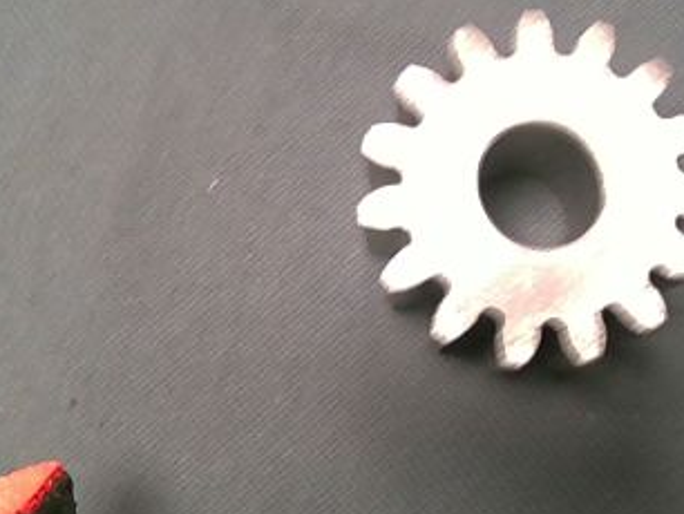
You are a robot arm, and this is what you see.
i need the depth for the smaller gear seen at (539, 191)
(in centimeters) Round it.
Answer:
12 cm.
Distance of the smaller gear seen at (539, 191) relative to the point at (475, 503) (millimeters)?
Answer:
46 mm.
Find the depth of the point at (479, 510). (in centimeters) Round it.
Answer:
12 cm.
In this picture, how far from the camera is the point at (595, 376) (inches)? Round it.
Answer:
5 in.
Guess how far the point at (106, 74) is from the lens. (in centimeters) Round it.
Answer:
13 cm.
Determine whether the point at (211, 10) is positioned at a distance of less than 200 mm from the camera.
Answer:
Yes.
